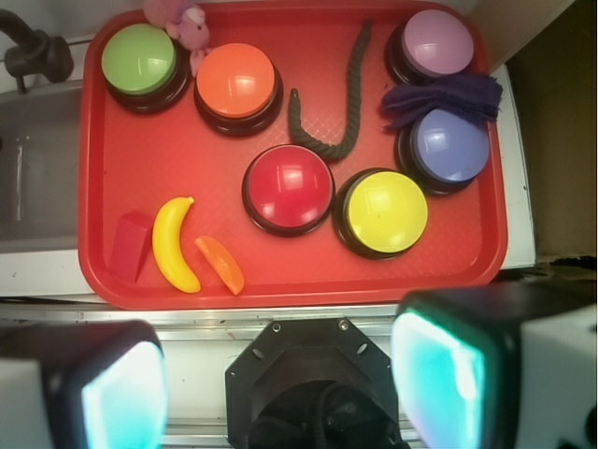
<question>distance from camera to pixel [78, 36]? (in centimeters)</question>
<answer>About 31.0 centimeters from the camera.</answer>
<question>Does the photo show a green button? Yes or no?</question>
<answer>yes</answer>
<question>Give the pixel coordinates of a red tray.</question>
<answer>[103, 263]</answer>
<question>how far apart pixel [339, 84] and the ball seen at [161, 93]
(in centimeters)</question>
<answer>This photo doesn't show any ball.</answer>
